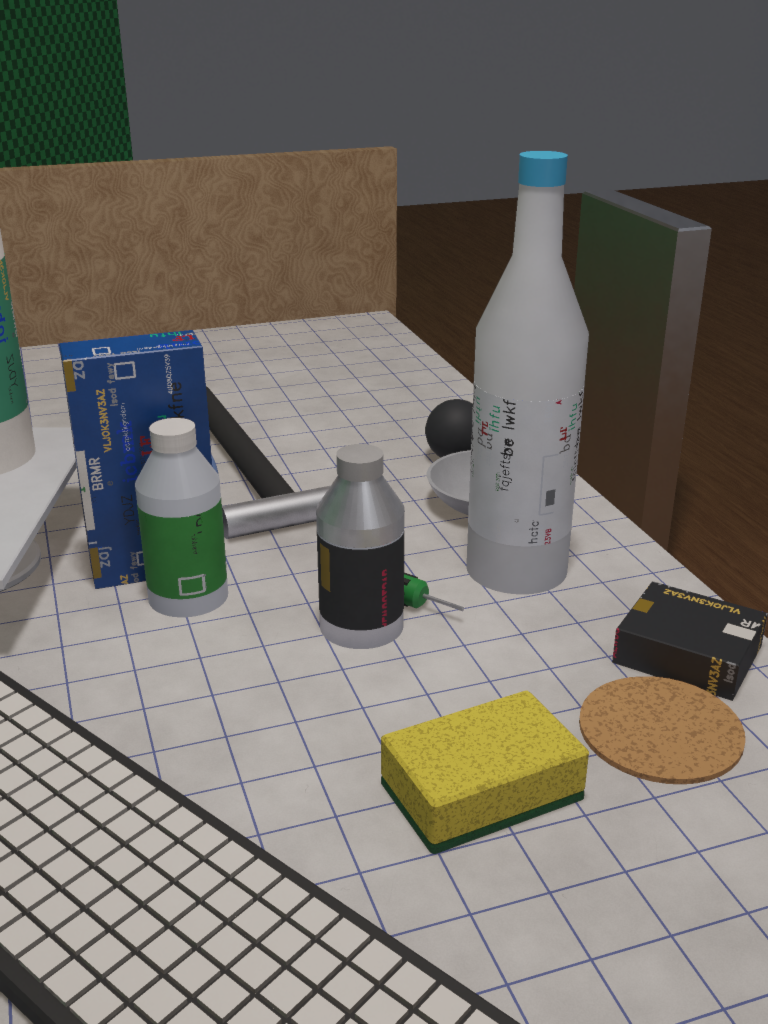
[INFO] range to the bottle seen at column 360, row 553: 0.70 metres.
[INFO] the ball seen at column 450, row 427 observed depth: 0.96 metres.
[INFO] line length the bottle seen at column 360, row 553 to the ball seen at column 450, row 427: 0.29 metres.
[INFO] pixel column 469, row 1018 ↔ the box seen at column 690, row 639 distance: 0.31 metres.
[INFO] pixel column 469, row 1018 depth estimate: 0.46 metres.
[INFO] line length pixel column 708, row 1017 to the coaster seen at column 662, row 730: 0.19 metres.
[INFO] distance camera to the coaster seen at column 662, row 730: 0.65 metres.
